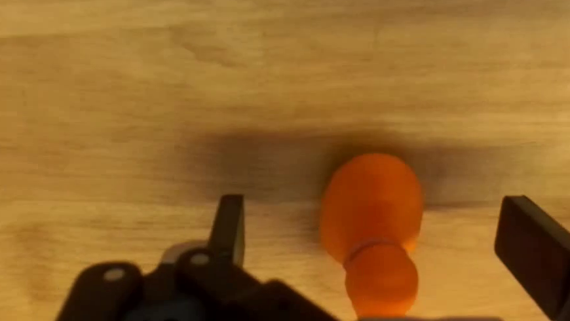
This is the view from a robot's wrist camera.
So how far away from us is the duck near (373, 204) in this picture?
15.4 cm
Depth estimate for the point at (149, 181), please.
18.1 cm
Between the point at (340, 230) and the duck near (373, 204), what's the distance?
1.4 cm
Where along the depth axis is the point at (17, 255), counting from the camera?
19.9 cm
